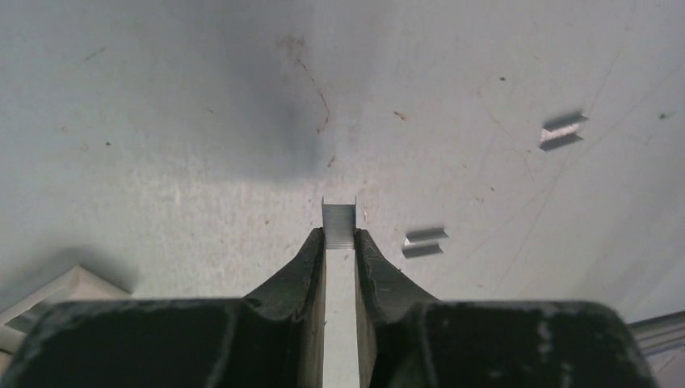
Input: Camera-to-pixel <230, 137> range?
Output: 13.8 cm.
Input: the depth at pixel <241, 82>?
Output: 12.8 cm.
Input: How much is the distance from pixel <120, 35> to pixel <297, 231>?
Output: 10.7 cm.
